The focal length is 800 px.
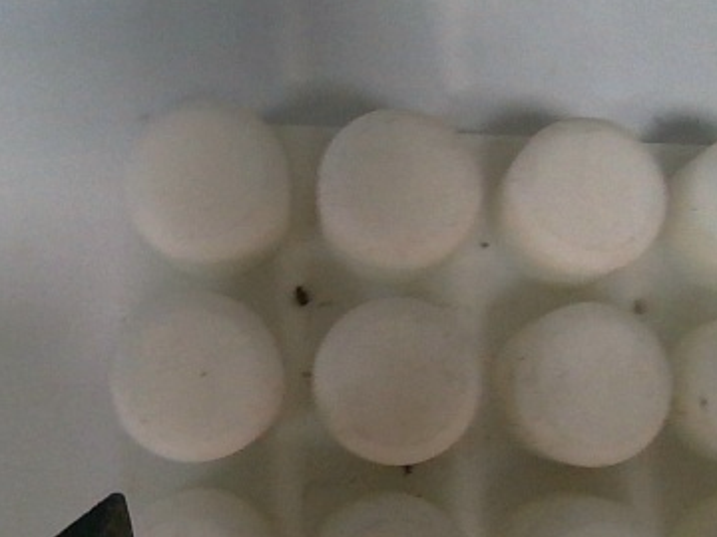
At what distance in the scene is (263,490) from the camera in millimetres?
139

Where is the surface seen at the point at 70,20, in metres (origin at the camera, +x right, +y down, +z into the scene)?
(-0.061, -0.052, 0.174)

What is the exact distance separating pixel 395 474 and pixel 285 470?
2.0 centimetres

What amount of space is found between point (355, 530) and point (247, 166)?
6.2 centimetres

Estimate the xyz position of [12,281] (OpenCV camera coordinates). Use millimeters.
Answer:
(-68, 3, 159)

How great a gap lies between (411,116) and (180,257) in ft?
0.150

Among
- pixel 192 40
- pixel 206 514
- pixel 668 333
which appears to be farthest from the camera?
pixel 192 40

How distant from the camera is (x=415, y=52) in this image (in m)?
0.177

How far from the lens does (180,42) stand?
0.571 feet

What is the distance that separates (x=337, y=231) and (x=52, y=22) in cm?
8.5

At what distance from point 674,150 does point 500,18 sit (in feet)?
0.161

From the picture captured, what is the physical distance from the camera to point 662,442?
0.467 feet

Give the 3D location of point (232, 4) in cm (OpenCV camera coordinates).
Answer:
(-2.7, -5.6, 17.7)

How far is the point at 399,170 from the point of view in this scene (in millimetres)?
134

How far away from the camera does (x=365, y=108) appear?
0.569 feet

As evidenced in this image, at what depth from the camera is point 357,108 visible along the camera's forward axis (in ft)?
0.569

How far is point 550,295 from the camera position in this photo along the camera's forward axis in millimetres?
149

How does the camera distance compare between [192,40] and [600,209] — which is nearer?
[600,209]

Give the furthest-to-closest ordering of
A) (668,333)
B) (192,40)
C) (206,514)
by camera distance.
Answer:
(192,40), (668,333), (206,514)

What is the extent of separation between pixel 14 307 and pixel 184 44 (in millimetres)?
65

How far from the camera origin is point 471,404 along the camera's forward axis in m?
0.130

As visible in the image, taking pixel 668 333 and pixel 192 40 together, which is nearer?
pixel 668 333
